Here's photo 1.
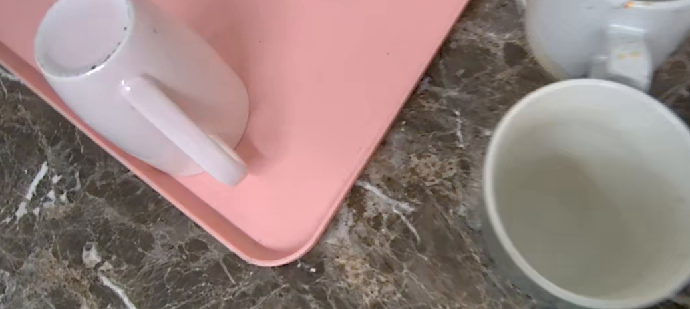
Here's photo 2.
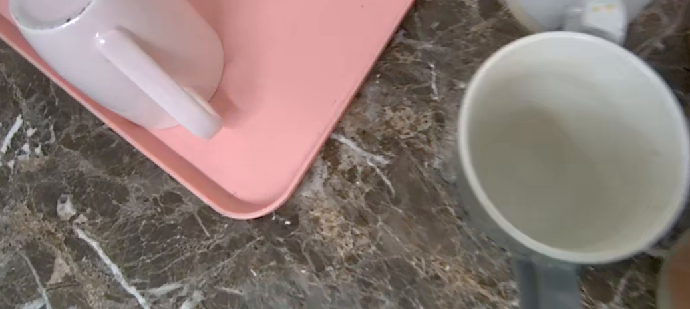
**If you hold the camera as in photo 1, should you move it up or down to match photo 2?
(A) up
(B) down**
(B)

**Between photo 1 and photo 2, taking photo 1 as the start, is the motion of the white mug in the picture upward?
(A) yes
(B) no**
(A)

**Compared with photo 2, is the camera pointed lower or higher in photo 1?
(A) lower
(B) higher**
(B)

